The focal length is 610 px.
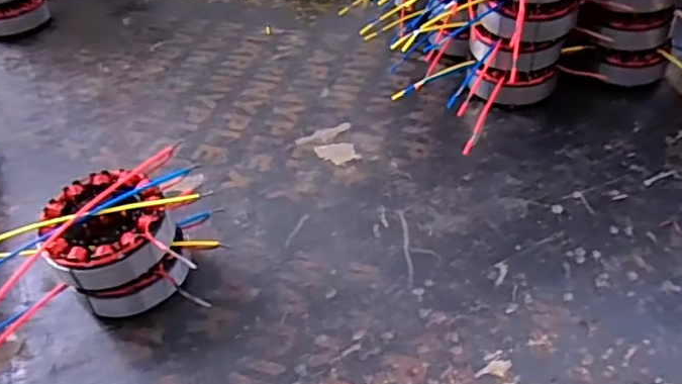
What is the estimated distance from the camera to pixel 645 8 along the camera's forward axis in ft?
1.820

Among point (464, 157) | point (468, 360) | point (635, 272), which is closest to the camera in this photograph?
point (468, 360)

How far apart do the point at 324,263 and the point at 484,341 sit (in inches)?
5.25

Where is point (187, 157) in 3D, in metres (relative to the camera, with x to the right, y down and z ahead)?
(-0.145, -0.033, 0.582)

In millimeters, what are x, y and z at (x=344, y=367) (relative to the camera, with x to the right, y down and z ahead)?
(2, 117, 415)

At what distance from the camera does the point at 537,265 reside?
0.467 m

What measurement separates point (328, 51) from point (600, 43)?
289 millimetres

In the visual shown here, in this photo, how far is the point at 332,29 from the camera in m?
0.732

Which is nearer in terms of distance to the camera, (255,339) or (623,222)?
(255,339)

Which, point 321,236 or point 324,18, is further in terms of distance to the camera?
point 324,18

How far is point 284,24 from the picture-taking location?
2.468 ft

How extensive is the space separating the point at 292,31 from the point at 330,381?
463mm

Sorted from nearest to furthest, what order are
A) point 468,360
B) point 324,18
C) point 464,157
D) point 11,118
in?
point 468,360
point 464,157
point 11,118
point 324,18

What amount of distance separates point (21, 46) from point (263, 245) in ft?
1.543

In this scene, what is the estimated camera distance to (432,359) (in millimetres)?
415

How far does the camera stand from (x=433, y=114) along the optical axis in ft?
1.985

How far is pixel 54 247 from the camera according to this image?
40.8 cm

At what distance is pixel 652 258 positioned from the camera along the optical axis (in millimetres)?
464

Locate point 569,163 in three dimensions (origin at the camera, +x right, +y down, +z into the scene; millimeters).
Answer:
(203, -26, 544)

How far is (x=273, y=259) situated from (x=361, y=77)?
26.1 cm

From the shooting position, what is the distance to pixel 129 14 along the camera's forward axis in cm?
80.2

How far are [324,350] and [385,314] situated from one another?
0.051 metres

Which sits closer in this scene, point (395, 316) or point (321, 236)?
point (395, 316)
